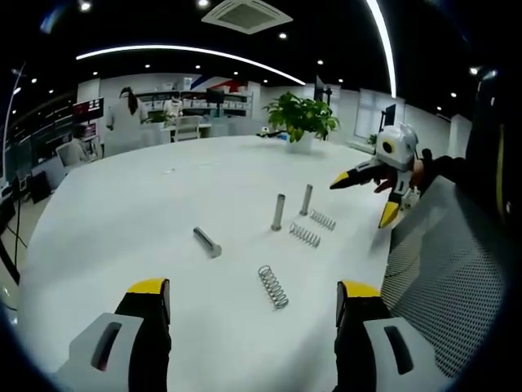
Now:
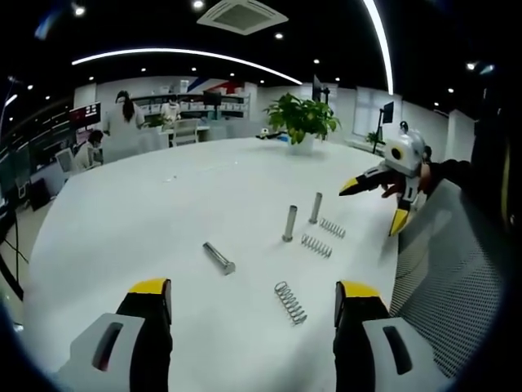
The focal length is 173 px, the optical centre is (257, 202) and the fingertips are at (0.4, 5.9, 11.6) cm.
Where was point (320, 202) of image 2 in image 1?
[310, 194]
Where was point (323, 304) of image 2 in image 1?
[308, 291]
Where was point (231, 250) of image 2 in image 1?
[219, 237]
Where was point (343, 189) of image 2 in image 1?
[334, 183]
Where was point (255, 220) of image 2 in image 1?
[246, 210]
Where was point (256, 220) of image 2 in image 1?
[247, 210]
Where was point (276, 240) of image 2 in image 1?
[264, 229]
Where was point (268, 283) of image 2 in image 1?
[253, 268]
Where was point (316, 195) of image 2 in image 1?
[307, 187]
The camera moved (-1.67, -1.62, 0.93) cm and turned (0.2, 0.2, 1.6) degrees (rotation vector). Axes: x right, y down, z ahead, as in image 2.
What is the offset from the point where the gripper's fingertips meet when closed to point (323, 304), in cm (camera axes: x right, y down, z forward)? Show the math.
In image 1: (308, 291)
Lens distortion: too large to triangulate
Estimated depth ≈ 16.3 cm
Right of the camera ≈ 7.5 cm
Down from the camera ≈ 11.6 cm
Offset = (right, down, depth) − fingertips = (7.5, 11.6, 16.3) − (0.4, 5.9, 11.6) = (7.1, 5.7, 4.7) cm
Would closing now pinch that exact spot? no
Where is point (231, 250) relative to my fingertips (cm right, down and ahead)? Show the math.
In image 1: (219, 237)
Lens distortion: too large to triangulate
Estimated depth ≈ 24.0 cm
Right of the camera ≈ -3.8 cm
Down from the camera ≈ 6.8 cm
Offset = (right, down, depth) − fingertips = (-3.8, 6.8, 24.0) − (0.4, 5.9, 11.6) = (-4.2, 0.9, 12.4) cm
Would closing now pinch that exact spot? no
